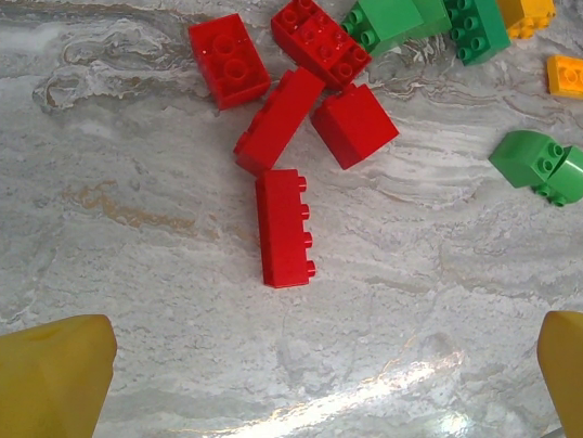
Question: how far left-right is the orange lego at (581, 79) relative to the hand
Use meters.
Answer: Roughly 0.211m right.

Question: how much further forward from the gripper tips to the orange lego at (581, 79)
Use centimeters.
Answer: 28.0cm in the pointing direction.

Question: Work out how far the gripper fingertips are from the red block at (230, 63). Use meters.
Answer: I estimate 0.193m.

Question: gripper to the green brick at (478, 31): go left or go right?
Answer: The green brick at (478, 31)? right.

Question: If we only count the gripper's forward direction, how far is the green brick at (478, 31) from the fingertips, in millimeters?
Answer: Estimated 253mm.

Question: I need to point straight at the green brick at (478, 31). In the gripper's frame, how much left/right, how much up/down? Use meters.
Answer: Move 0.111m right and 0.036m up.

